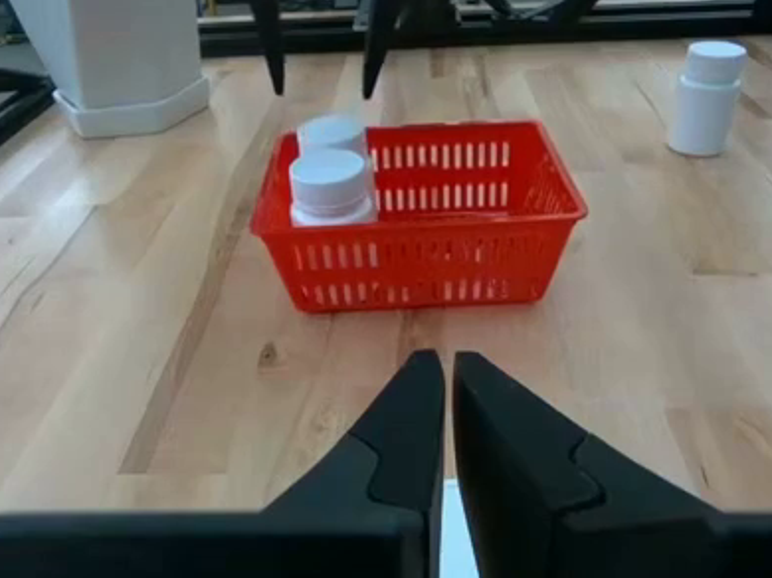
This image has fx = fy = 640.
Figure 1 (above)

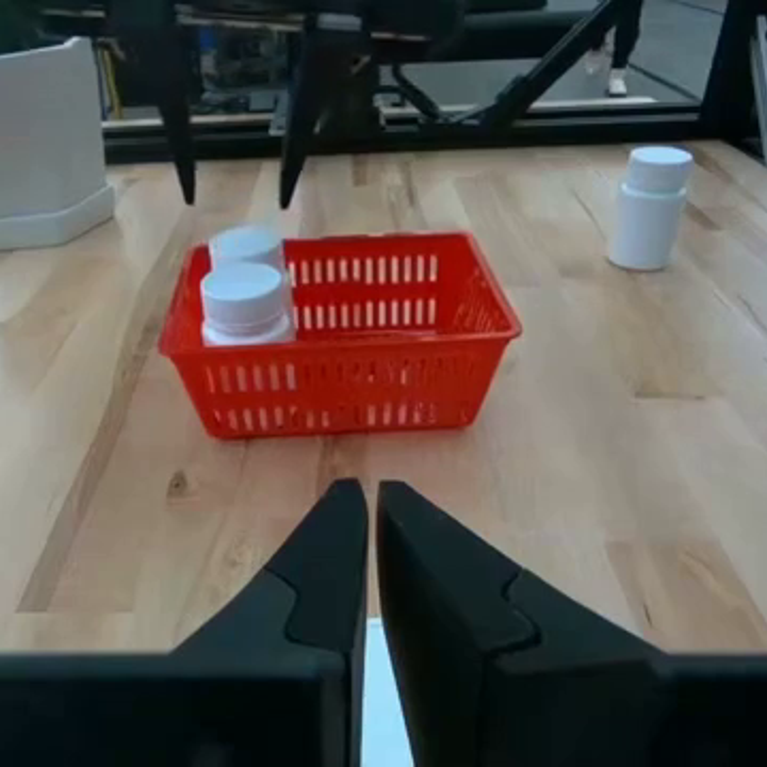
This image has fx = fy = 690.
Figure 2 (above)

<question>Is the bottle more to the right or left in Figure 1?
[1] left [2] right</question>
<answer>2</answer>
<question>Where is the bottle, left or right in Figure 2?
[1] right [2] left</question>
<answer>1</answer>
